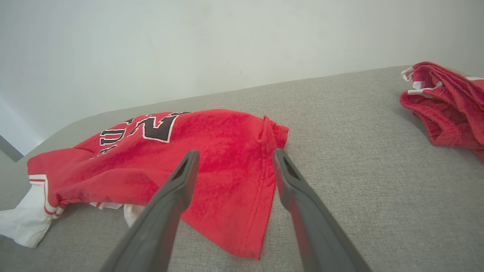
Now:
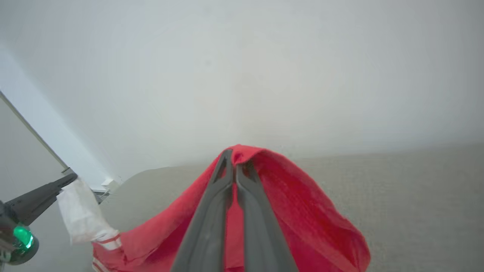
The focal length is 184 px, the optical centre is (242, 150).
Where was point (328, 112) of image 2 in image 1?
[263, 41]
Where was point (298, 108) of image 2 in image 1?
[238, 36]
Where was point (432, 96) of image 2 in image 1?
[338, 27]
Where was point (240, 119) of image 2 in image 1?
[183, 48]
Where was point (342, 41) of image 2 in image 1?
out of view
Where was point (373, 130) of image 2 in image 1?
[298, 58]
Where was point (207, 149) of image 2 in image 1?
[150, 85]
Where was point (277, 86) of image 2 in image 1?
[218, 12]
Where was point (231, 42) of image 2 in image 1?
out of view
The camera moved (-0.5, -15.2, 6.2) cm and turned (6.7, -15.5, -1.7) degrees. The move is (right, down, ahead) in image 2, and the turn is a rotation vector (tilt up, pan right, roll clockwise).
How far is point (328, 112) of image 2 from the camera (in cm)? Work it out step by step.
In image 1: (263, 41)
Lens distortion: small
Corrected for the turn = (263, 41) rotated by (-6.7, 15.5, 1.7) degrees = (316, 63)
Disparity in y = 63 - 112 = -49 px
Pixels from centre = 63 - 150 = -87 px
Depth = (focal length * move down - pixels from centre * move ahead) / disparity = (184 * (-15.2) - (-87) * 6.2) / (-49) = (-2796.8 - (-539.4)) / (-49) = -2257.4 / (-49) = 46.1 cm
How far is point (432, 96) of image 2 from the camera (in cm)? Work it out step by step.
In image 1: (338, 27)
Lens distortion: too large to triangulate
Depth by eye ≈ 36.2 cm
